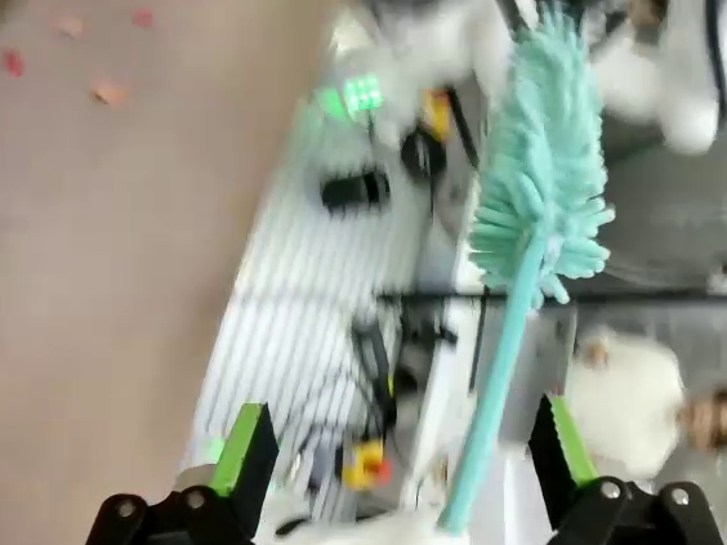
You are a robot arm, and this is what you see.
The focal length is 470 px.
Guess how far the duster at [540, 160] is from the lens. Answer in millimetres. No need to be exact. 309
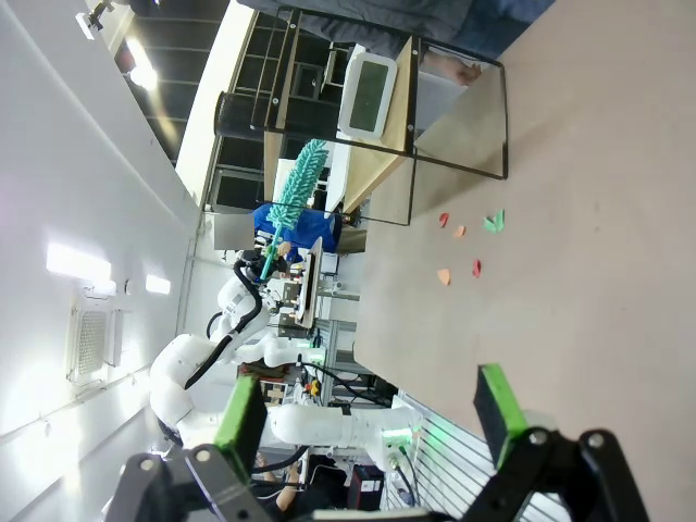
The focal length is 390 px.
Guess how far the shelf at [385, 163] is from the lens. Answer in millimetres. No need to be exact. 573
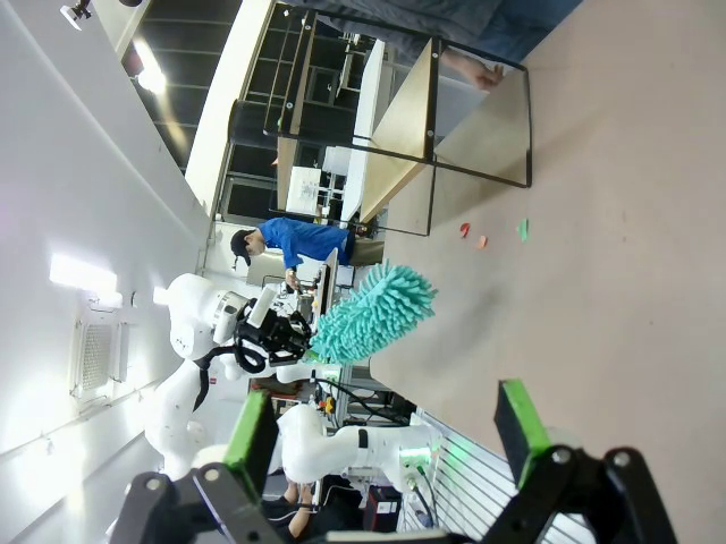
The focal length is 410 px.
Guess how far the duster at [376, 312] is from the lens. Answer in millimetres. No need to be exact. 607
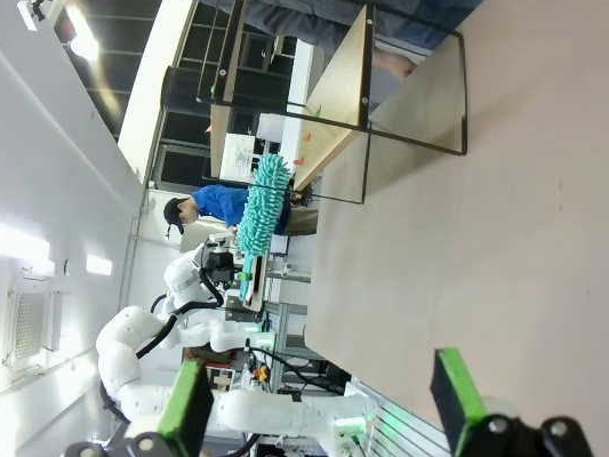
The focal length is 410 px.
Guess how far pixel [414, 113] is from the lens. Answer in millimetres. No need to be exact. 709
